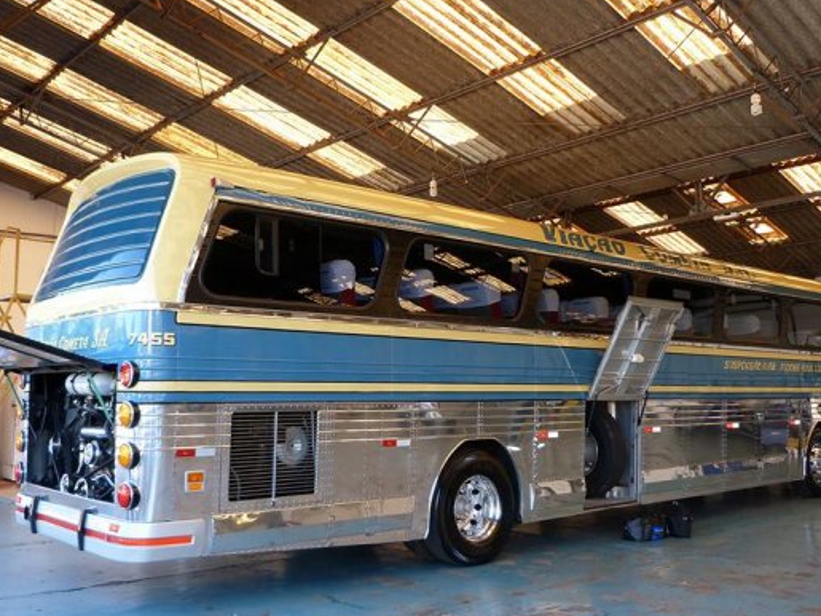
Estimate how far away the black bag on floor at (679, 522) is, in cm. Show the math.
Edge pixels: (679, 502), (679, 538)
Physical size ≈ 38.2 cm
Size in pixels = 538 − 502 = 36 px
Focal length ≈ 850 px
Depth = focal length × physical size / size in pixels = 850 × 38.2 / 36 = 901.9 cm
